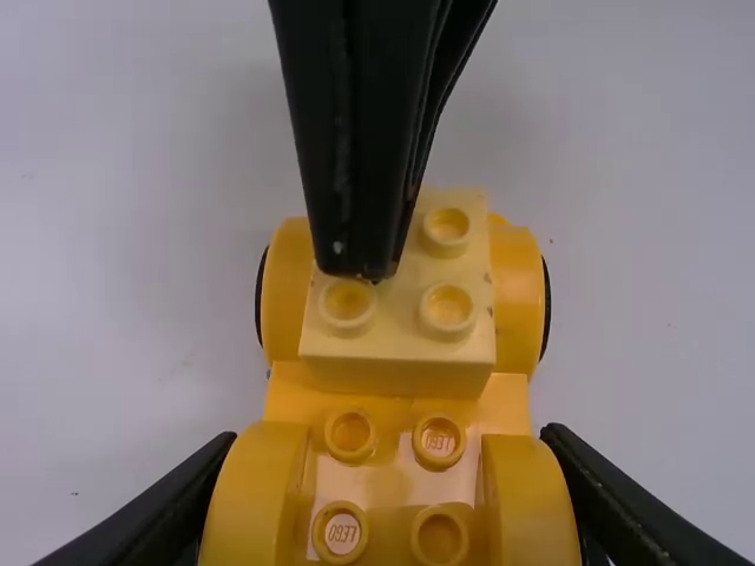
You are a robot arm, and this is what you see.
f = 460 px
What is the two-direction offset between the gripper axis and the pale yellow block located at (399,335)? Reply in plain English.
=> Move the gripper 0.1 cm to the right and 3.2 cm up.
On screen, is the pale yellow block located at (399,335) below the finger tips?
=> No.
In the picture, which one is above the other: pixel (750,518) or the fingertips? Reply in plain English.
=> The fingertips appear above pixel (750,518) in the picture.
